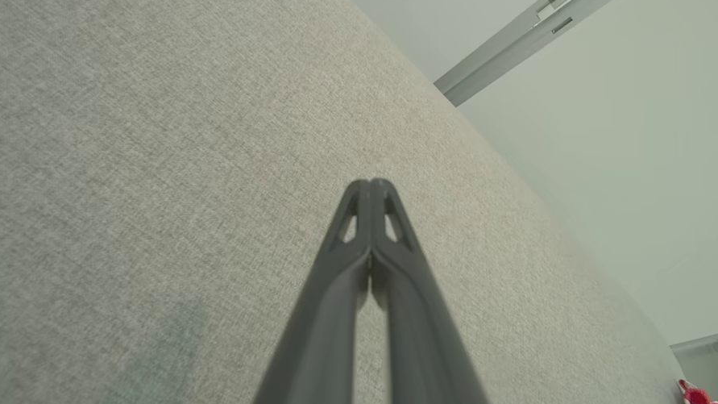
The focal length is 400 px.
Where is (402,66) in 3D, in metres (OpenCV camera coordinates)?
(0.044, -0.134, 0.379)

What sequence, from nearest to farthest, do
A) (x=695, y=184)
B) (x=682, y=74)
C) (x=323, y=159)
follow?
(x=323, y=159), (x=682, y=74), (x=695, y=184)

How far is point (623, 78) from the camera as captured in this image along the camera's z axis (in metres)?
0.665

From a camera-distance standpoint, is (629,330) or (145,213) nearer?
(145,213)

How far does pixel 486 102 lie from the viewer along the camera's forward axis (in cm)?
75.1

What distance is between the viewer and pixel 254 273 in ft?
0.557

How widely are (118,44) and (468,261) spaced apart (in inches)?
9.61

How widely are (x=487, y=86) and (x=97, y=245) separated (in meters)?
0.722

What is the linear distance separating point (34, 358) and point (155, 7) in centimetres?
16.6

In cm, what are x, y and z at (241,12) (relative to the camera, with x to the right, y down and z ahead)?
(-7.4, -11.9, 23.7)

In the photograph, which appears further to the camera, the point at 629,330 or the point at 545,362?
the point at 629,330

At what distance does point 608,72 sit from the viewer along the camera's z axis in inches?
26.18

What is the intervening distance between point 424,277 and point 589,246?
102.4 centimetres

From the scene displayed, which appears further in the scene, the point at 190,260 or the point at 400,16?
the point at 400,16

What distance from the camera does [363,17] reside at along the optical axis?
0.378 m

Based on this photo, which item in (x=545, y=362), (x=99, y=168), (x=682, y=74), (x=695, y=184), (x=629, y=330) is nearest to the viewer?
(x=99, y=168)

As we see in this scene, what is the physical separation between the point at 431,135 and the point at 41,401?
29.6 centimetres

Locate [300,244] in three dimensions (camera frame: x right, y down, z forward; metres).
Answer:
(-0.028, 0.020, 0.190)

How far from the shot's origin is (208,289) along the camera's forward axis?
0.155m

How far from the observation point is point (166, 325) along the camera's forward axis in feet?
0.463

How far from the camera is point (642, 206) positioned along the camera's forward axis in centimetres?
83.5

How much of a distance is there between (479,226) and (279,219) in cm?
18.5

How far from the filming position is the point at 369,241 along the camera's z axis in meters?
0.079
